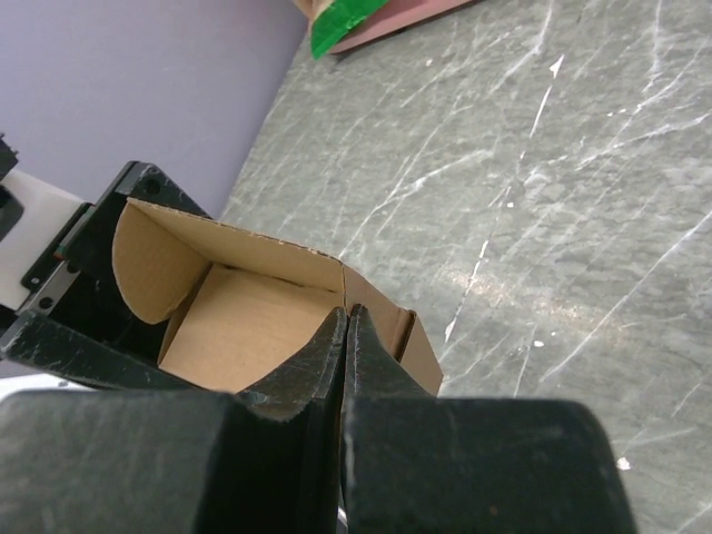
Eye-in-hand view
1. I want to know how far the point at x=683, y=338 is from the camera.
32.1 cm
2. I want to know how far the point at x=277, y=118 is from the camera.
76.5 cm
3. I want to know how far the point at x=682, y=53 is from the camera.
38.7 cm
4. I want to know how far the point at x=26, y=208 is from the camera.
19.5 cm
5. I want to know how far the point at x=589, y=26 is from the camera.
45.3 cm
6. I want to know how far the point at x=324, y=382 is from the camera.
8.4 cm
